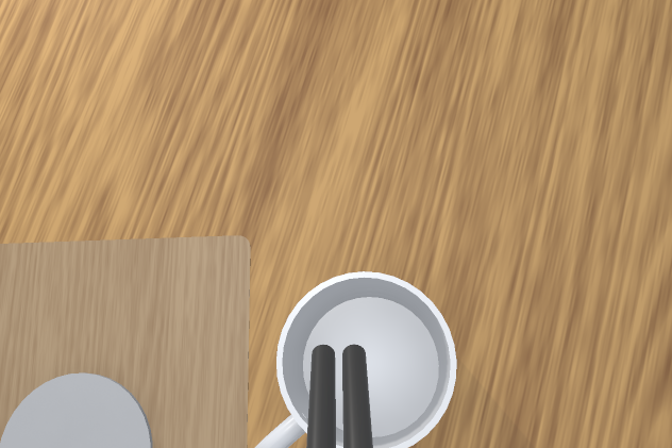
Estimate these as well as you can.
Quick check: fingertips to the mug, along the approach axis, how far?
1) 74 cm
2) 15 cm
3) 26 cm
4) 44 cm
3
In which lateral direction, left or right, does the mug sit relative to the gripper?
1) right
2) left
1
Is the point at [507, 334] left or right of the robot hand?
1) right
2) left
1
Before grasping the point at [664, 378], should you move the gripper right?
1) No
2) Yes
2
